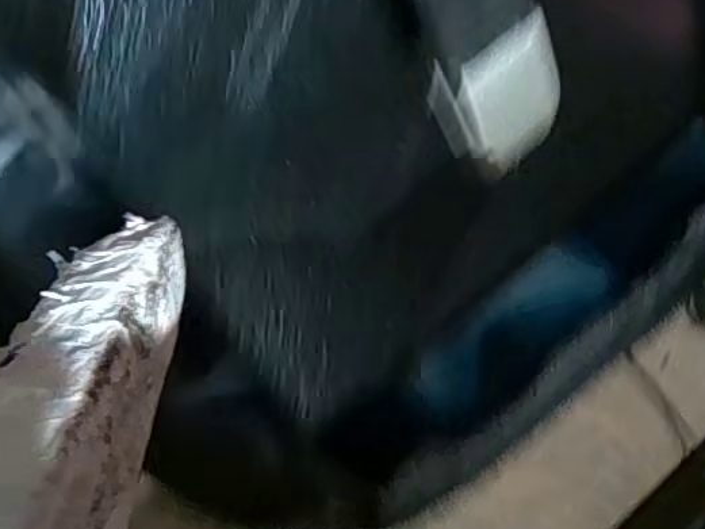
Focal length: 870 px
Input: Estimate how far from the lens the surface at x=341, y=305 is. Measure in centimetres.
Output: approx. 21.1 cm
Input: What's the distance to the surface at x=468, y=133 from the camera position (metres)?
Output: approx. 0.211 m
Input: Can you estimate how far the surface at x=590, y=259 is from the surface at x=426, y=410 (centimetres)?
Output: approx. 6.1 cm
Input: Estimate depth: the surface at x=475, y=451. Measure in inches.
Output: approx. 8.4 in
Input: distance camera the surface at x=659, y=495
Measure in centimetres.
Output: approx. 52.5 cm
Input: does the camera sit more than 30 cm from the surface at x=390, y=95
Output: no
